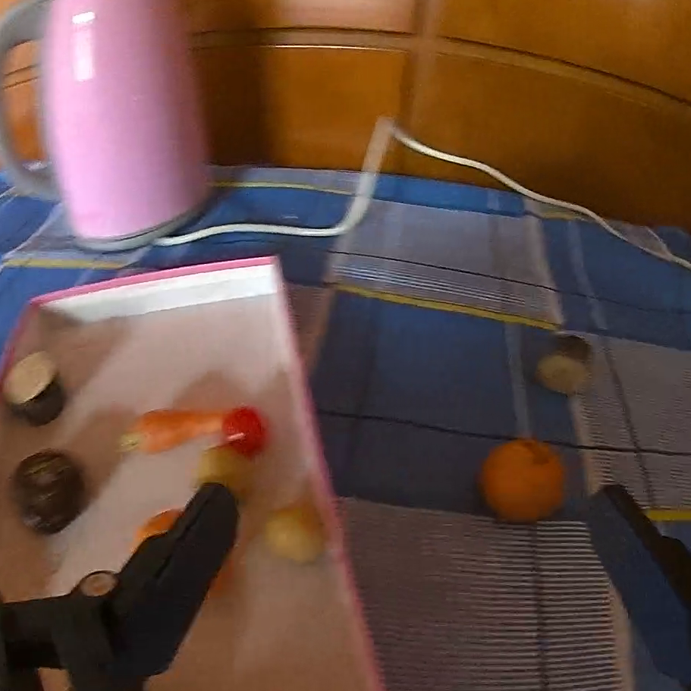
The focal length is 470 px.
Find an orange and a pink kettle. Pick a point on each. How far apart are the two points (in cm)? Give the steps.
Orange: pixel (522, 470), depth ≈ 20.4 cm
Pink kettle: pixel (122, 135), depth ≈ 28.3 cm
Gap across the image ≈ 35.6 cm
Depth gap = 28.3 − 20.4 = 7.9 cm
Distance = √(gap across the image² + depth gap²) = √(35.6² + 7.9²) = 36.5 cm
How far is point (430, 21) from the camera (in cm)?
38.3
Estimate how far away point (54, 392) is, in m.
0.209
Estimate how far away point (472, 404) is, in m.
0.273
